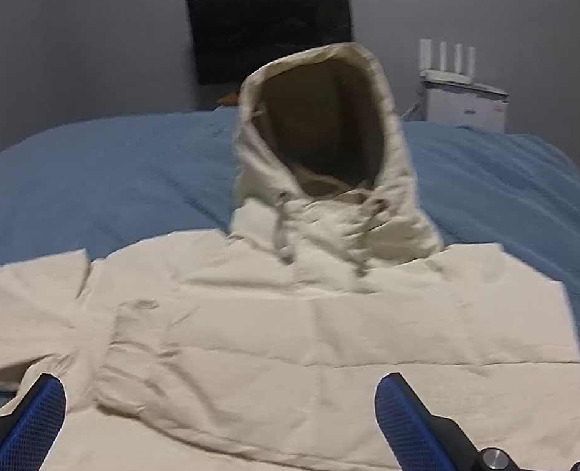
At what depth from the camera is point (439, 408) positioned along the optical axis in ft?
0.853

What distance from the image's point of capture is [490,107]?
4.590 ft

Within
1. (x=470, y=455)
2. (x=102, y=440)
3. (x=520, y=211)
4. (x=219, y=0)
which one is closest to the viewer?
(x=470, y=455)

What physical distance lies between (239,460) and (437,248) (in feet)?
1.030

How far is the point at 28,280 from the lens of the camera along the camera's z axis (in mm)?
381

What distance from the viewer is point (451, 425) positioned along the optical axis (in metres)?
0.082

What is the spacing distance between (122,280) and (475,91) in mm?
1541

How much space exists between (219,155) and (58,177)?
34.8cm

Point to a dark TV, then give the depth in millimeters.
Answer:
(269,33), 1457 millimeters

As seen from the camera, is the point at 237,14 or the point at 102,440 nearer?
the point at 102,440

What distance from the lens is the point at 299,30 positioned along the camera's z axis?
144.1 cm

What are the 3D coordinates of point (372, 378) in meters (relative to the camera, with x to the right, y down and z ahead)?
(0.069, 0.111, 0.286)

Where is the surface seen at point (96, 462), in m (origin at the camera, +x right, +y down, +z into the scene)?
(-0.140, 0.170, 0.223)

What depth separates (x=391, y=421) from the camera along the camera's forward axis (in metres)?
0.098

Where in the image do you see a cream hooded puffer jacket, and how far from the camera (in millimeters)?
(325,339), 327 millimeters

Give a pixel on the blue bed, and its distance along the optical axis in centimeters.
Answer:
(112, 178), 66.6 centimeters

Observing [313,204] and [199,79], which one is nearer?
[313,204]

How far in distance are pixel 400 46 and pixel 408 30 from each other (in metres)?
0.090

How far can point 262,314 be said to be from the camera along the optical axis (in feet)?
1.139

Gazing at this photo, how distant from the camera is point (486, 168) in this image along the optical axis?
0.661 metres
